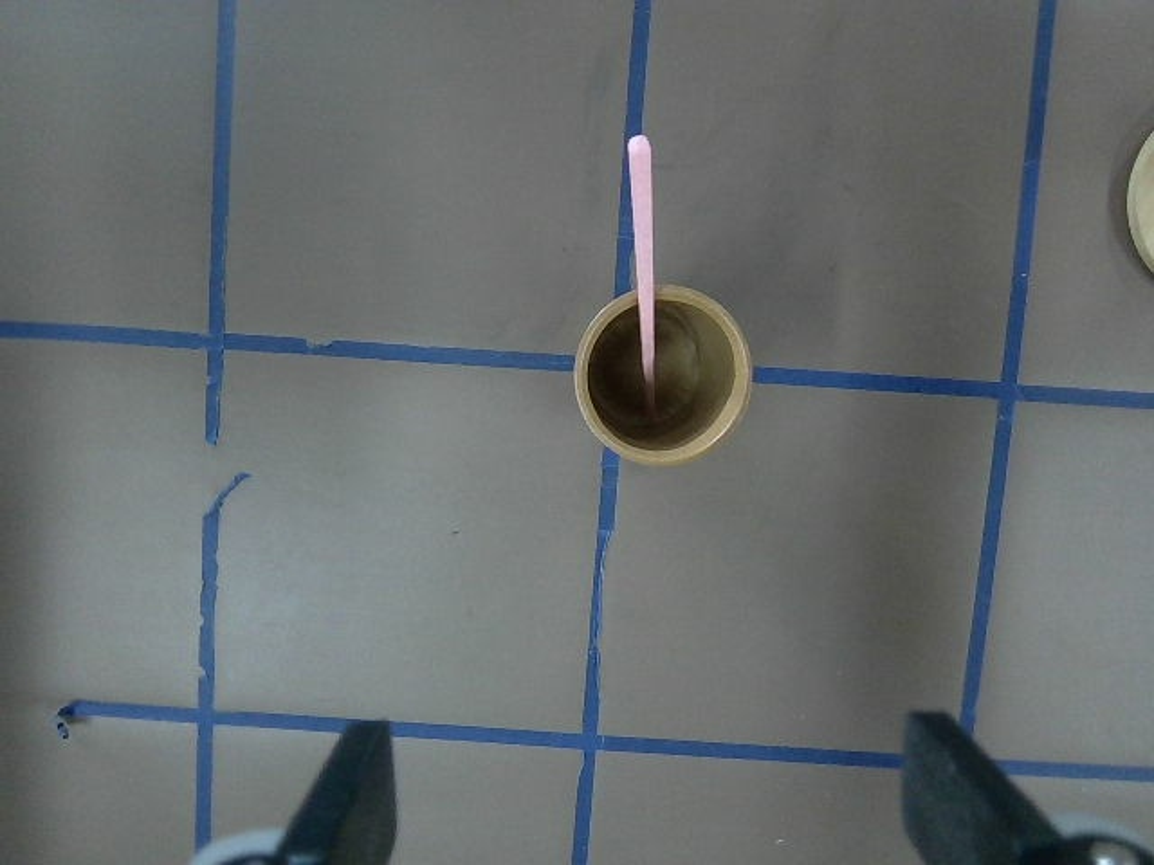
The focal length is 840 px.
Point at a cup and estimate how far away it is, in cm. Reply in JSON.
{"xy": [711, 386], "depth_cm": 44.6}
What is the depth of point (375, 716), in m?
0.53
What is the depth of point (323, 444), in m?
0.51
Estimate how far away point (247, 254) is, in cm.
50.1
